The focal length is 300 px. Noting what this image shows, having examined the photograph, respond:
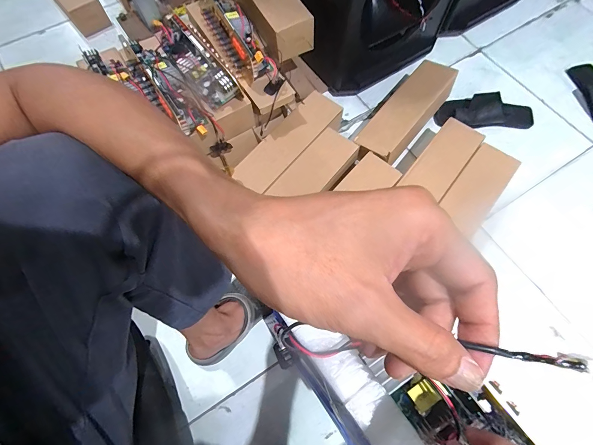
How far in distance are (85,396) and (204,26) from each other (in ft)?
2.51

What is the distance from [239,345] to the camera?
0.59 metres

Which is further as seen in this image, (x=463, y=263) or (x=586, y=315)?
(x=586, y=315)

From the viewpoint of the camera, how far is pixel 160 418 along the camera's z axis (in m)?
0.48

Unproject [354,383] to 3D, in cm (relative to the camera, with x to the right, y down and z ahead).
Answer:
(5.7, 15.7, 28.7)

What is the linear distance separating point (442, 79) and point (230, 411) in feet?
2.80

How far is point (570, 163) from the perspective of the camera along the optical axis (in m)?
0.73

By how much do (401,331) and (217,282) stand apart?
33.2 cm

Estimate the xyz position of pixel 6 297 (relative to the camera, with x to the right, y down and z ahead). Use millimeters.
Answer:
(-191, 49, 193)

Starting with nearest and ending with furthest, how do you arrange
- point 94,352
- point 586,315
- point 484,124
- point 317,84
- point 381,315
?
point 381,315 → point 94,352 → point 586,315 → point 484,124 → point 317,84

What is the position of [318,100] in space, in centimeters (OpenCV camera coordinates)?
(5.5, -29.8, 74.2)

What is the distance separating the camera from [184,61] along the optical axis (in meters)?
0.62

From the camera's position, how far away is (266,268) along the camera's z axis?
0.12m

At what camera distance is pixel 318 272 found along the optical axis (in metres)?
0.12

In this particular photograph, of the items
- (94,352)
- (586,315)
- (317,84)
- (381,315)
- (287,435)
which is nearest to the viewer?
(381,315)

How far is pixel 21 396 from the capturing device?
235mm

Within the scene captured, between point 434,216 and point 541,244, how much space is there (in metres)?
0.75

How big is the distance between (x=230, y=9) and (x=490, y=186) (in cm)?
70.1

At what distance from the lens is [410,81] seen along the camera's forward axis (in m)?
0.74

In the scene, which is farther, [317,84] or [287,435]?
[317,84]

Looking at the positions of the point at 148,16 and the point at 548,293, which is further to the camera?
the point at 148,16

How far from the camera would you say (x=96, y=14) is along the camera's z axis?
88.1cm

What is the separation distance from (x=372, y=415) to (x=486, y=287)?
214 millimetres
